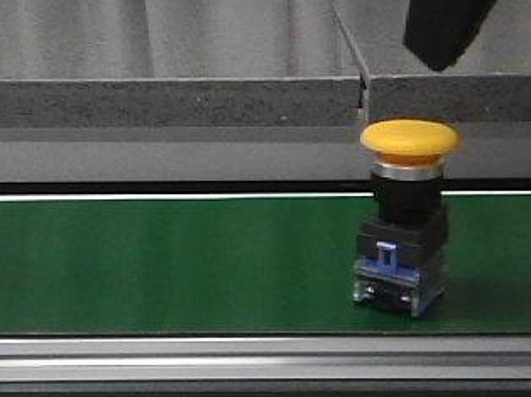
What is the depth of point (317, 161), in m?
0.684
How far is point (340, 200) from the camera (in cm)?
46.0
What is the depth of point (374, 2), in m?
1.258
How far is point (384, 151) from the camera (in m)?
0.327
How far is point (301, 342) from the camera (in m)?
0.341
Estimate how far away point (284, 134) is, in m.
0.677
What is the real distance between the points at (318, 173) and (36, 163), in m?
0.235
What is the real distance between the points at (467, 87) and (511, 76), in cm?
3.4
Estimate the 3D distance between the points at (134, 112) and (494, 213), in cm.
31.7
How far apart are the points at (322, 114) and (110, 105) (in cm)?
16.5
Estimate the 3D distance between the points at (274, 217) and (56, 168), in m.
0.302
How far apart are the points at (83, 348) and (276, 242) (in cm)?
12.1
